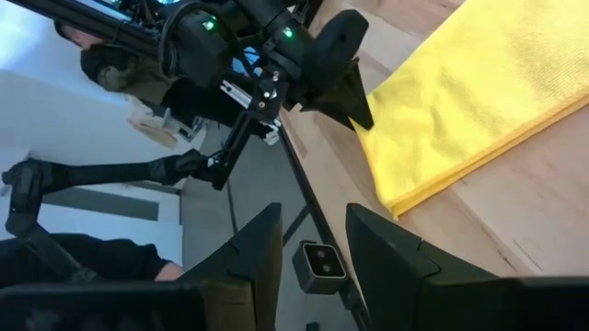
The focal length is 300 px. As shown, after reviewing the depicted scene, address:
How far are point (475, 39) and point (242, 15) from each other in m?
0.218

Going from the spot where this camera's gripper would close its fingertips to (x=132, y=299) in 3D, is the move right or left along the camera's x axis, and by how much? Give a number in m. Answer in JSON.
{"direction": "left", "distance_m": 0.029}

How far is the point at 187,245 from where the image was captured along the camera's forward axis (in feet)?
12.857

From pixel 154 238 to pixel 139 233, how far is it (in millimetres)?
192

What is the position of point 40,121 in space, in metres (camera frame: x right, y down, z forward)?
(-2.992, -0.500, 3.510)

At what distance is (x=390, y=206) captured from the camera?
0.287 m

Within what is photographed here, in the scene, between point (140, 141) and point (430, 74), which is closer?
point (430, 74)

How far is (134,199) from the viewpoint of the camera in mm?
4207

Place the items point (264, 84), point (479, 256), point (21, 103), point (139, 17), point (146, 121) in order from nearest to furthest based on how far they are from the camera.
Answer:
point (479, 256), point (264, 84), point (139, 17), point (146, 121), point (21, 103)

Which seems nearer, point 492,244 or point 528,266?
point 528,266

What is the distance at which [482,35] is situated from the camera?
0.266m

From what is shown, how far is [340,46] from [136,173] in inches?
23.05

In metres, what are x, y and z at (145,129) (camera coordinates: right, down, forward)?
(-1.467, -0.349, 2.983)

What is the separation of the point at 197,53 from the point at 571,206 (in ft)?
0.995

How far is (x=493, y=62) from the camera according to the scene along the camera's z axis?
25.0 centimetres

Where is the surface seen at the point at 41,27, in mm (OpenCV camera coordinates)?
(-2567, -1402, 3037)

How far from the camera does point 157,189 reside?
450.0 cm

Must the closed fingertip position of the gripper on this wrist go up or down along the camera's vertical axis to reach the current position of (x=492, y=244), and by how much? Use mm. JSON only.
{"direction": "down", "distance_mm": 40}

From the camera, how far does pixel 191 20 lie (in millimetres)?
262

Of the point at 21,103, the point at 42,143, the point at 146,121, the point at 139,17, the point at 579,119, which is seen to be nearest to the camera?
the point at 579,119

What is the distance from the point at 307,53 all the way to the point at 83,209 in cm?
443.9

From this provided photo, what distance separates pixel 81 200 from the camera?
3841 mm

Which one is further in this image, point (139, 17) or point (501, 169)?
point (139, 17)

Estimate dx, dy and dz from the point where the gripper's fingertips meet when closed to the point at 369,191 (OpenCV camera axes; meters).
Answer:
(0.075, 0.012, 0.224)

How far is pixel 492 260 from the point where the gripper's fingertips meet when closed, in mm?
176

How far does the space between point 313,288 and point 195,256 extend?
3.542 meters

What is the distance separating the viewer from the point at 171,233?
4063 millimetres
